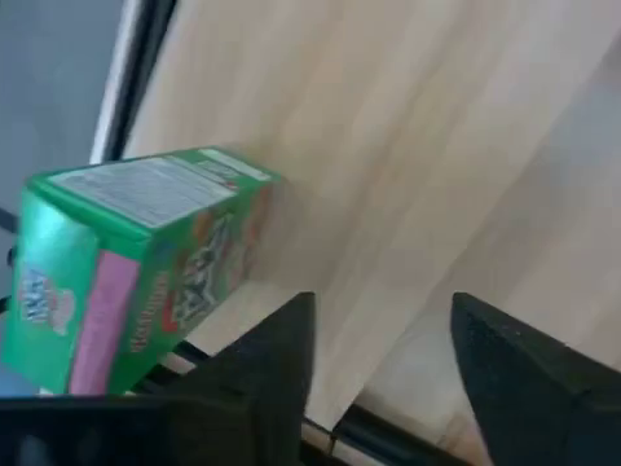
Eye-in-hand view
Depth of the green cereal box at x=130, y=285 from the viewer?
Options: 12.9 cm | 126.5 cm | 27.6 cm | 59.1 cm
12.9 cm
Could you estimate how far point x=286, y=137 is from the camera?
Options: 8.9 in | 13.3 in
8.9 in
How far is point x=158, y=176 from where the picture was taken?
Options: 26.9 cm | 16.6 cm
16.6 cm
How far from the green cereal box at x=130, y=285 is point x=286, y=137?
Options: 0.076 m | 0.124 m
0.124 m
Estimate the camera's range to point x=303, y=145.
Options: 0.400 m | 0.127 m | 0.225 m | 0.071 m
0.225 m
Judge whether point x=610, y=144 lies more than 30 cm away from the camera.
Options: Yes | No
No
